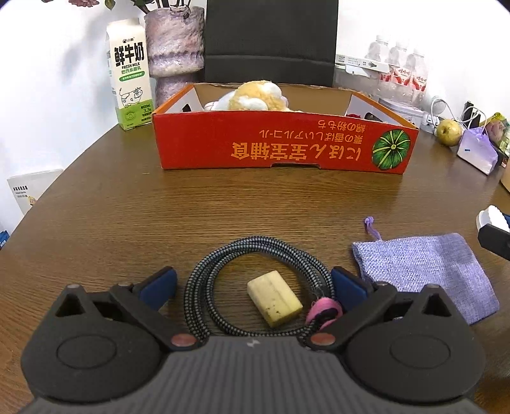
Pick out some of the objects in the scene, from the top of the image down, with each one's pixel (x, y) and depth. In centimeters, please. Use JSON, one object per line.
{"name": "gray stone vase", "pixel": [174, 36], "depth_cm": 33.0}
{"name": "black rectangular panel", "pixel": [283, 41], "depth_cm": 35.8}
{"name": "clear plastic bottle", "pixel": [378, 50], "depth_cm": 41.8}
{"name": "white box", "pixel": [340, 59], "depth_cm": 38.8}
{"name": "clear plastic bottle", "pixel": [415, 63], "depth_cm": 41.7}
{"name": "milk carton", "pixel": [128, 67], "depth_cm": 33.2}
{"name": "plush toy", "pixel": [260, 95], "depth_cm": 22.6}
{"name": "red cardboard box", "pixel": [335, 129], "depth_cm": 23.9}
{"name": "coiled black rope", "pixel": [199, 289], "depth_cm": 13.7}
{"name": "beige rectangular block", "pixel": [278, 304], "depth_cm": 12.7}

